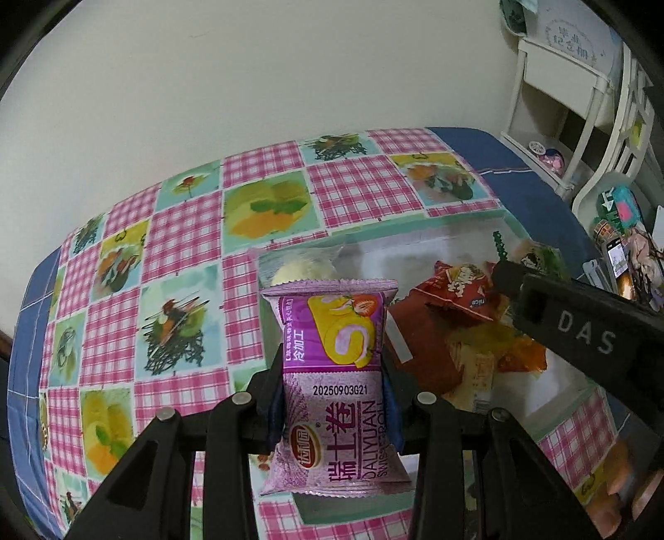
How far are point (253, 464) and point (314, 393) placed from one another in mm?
142

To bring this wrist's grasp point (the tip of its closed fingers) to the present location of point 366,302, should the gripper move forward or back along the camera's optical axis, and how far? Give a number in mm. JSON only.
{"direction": "back", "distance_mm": 28}

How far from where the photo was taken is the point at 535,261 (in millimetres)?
109

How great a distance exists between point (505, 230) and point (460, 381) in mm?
218

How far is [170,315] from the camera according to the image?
9.29 inches

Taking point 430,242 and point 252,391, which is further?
point 430,242

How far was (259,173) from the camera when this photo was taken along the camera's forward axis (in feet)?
1.091

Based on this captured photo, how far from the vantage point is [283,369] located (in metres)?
0.091

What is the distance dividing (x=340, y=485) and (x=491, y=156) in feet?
1.697

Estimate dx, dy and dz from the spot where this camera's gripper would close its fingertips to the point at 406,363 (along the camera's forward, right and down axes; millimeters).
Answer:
(17, 47, 13)

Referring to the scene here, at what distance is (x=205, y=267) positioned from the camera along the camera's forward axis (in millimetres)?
263

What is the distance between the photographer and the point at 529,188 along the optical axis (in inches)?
12.39

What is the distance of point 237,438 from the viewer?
58 millimetres

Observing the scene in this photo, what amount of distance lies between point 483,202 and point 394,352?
0.270 meters

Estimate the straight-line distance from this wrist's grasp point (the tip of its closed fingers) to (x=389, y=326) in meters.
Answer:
0.048

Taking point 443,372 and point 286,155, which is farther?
point 286,155

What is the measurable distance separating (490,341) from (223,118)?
17.46 inches

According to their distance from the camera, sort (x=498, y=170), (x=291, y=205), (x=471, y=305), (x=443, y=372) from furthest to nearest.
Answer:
(x=498, y=170) > (x=291, y=205) > (x=471, y=305) > (x=443, y=372)

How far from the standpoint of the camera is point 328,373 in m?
0.086

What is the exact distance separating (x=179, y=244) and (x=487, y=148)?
55.3 cm

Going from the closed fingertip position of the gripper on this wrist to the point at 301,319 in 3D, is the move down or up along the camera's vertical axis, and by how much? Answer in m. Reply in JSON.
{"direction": "up", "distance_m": 0.022}

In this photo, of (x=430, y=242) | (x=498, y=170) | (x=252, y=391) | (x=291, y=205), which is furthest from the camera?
(x=498, y=170)

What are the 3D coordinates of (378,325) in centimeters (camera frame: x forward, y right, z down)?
(9.8, 1.9, 1.6)

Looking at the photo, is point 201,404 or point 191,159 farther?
point 191,159

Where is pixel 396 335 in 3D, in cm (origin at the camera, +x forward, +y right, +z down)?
(15.6, 4.1, 3.1)

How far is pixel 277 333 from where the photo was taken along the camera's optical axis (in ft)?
0.629

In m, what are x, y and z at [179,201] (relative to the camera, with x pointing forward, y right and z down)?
(0.319, -0.227, -0.125)
